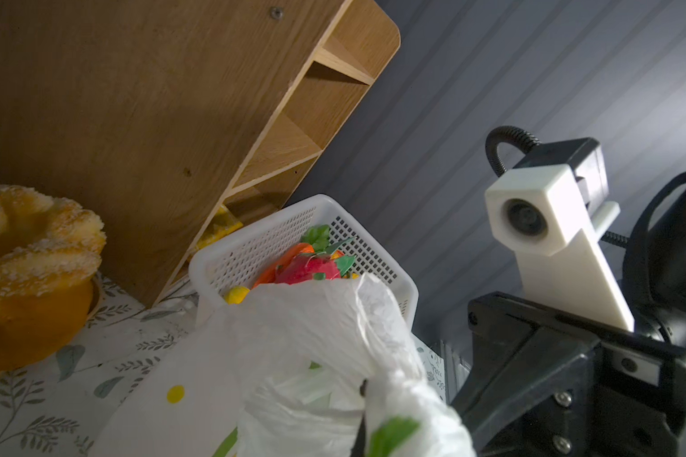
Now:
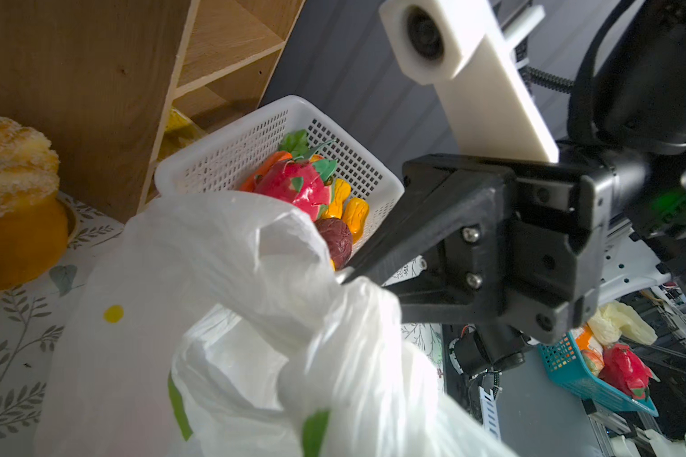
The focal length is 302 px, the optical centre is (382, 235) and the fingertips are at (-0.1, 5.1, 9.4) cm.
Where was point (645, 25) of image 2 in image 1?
out of view
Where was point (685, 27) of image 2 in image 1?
out of view
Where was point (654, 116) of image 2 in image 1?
out of view
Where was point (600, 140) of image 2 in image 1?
[654, 301]
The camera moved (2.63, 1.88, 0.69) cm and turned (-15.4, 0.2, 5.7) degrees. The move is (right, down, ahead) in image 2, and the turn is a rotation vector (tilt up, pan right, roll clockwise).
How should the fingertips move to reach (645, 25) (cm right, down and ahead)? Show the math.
In image 1: out of view, so can't triangulate
Depth by eye: about 13.3 cm
Right of the camera: about 11.6 cm
Down from the camera: about -8.7 cm
Offset = (right, down, depth) - fingertips = (11.6, -8.7, 13.3) - (-0.1, 5.1, 9.4) = (11.7, -13.8, 3.9) cm
Between the fingers? no
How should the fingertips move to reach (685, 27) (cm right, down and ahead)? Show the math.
In image 1: out of view, so can't triangulate
Depth by eye: about 12.1 cm
Right of the camera: about 12.2 cm
Down from the camera: about -7.8 cm
Offset = (right, down, depth) - fingertips = (12.2, -7.8, 12.1) - (-0.1, 5.1, 9.4) = (12.3, -12.9, 2.7) cm
Between the fingers? no
